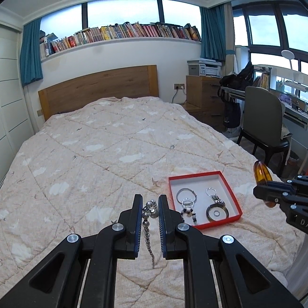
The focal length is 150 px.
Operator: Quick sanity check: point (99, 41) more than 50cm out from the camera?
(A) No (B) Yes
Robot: (B)
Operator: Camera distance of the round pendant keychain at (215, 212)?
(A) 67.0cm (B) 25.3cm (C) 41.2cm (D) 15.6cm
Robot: (C)
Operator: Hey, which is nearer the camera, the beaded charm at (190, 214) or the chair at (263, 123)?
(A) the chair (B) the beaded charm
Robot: (B)
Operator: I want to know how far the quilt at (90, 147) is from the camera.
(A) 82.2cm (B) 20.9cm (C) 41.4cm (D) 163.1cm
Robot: (A)
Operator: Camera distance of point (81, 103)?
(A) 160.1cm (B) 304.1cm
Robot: (A)
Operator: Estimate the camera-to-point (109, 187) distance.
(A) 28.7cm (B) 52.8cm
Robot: (B)
